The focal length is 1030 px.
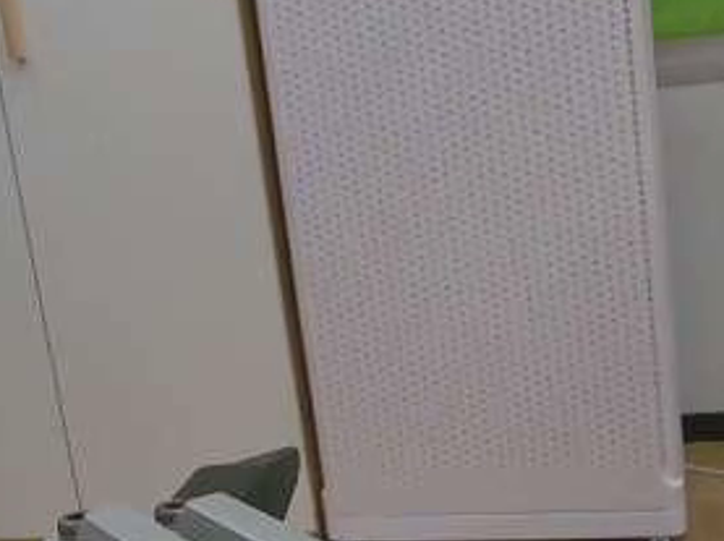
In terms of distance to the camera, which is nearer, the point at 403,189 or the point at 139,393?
the point at 403,189

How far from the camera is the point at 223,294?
1.598m

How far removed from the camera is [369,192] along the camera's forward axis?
1.504 metres

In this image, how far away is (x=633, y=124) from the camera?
1.372 m

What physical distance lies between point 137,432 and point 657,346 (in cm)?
82.6

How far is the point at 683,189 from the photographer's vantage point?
1.828m

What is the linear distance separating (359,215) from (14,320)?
0.594 meters

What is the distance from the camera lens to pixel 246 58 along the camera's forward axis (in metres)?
1.505

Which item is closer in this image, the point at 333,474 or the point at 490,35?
the point at 490,35

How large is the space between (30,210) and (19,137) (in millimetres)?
113

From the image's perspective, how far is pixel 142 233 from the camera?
5.283 ft

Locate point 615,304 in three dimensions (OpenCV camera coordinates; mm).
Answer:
(359, 48, 1435)

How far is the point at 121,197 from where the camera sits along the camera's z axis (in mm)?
1606

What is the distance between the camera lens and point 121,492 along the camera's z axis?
173.1 centimetres

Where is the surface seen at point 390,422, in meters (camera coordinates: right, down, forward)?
(0.046, 0.229, 1.581)

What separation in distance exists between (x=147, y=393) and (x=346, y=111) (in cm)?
55.4

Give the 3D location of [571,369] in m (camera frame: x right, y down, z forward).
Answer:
(0.303, 0.144, 1.477)

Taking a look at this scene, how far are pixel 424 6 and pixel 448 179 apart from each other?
24.3cm

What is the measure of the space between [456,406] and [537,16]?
22.82 inches

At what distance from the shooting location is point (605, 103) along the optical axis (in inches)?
54.13
